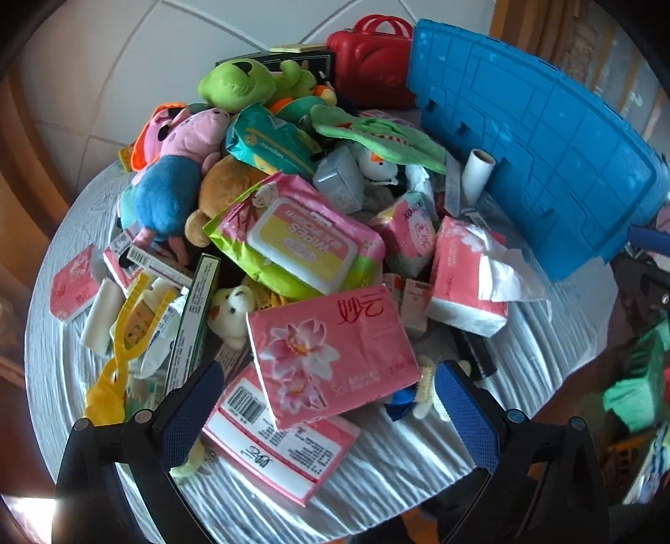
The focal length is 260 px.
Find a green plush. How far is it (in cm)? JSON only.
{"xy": [398, 144], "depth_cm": 29.8}
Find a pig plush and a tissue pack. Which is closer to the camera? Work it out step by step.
Pig plush: pixel (166, 193), depth ≈ 23.3 cm
Tissue pack: pixel (329, 355), depth ≈ 17.2 cm
Depths: 17.2 < 23.3
Closer: tissue pack
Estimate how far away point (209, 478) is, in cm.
19.3
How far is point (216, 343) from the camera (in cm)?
23.7
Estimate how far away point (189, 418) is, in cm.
7.3
